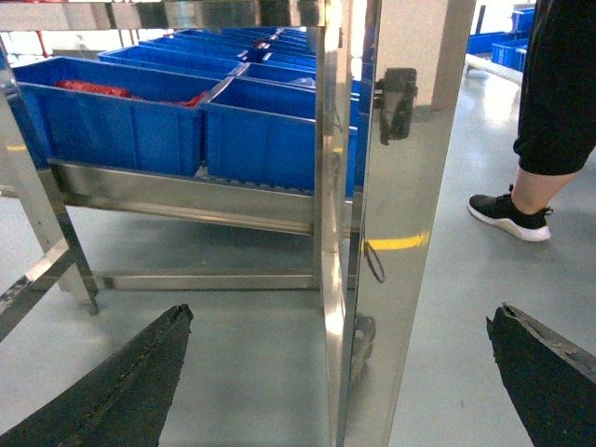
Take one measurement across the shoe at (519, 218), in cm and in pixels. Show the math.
Real span ≈ 28.2 cm
Endpoints: (472, 196), (549, 232)
Apparent span = √((549 - 472)² + (232 - 196)²) = 85 px
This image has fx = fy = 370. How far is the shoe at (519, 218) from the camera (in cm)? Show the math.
Depth = focal length × real span / apparent span = 370 × 28.2 / 85 = 122.8 cm
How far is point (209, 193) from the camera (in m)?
0.86
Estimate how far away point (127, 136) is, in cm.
84.0
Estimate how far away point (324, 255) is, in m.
0.80
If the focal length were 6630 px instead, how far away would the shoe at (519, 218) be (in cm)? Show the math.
Depth = focal length × real span / apparent span = 6630 × 28.2 / 85 = 2199.6 cm
